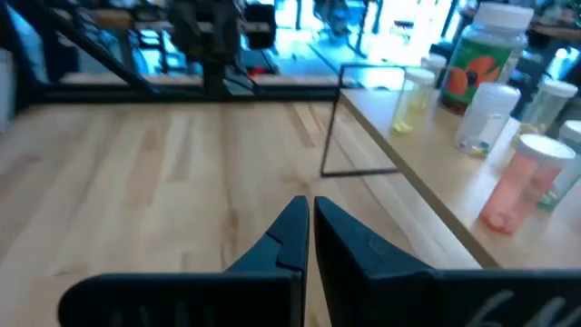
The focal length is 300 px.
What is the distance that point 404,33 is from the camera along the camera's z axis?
170.86 inches

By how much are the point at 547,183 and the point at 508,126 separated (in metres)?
0.20

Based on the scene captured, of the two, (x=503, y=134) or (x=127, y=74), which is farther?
(x=127, y=74)

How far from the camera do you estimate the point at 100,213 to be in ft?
1.21

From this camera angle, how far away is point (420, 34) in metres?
4.28

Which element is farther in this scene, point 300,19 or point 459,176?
point 300,19

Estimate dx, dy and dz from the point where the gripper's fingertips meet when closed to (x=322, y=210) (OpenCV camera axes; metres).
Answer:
(0.000, -0.004, -0.017)

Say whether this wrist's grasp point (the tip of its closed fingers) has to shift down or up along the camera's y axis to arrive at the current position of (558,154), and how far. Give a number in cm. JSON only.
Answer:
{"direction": "up", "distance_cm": 2.2}

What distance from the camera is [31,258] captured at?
30.7cm

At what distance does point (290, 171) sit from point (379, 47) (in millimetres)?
4427

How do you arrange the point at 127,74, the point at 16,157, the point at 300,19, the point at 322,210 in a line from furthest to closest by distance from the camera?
the point at 300,19, the point at 127,74, the point at 16,157, the point at 322,210

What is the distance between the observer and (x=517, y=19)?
11.51 inches

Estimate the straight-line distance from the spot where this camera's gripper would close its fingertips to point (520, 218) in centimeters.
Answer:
15.5

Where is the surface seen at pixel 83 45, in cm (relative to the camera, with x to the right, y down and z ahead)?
(-38.6, -21.8, 54.7)

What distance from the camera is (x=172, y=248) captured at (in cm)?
33.3

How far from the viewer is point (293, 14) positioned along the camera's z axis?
14.206 feet

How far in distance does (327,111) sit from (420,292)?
0.66m

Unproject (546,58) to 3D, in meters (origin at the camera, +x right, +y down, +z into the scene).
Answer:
(2.245, -0.901, 2.543)

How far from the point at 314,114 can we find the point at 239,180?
0.918ft

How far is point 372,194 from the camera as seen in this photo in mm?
441

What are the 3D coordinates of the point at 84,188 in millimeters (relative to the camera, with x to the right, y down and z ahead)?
(-279, 36, 401)

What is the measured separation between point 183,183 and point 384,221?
0.944 feet

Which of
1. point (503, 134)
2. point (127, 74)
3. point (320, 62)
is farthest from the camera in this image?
point (320, 62)

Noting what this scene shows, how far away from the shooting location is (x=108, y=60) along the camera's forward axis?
56.9cm

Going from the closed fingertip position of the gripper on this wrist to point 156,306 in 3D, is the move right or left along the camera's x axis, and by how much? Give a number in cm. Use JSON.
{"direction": "left", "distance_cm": 2.6}

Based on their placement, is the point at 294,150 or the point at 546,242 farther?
the point at 294,150

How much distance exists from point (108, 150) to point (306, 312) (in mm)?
404
